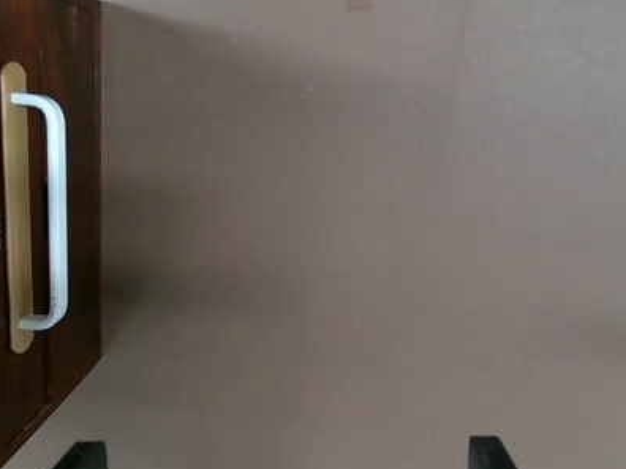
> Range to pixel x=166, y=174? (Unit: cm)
~57.8 cm
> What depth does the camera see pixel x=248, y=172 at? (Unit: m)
~0.573 m
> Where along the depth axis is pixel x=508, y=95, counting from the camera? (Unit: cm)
~54.3 cm
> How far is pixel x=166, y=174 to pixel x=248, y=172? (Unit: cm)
~7.8 cm
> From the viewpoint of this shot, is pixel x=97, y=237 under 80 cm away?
yes
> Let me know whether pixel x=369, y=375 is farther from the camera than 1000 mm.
no
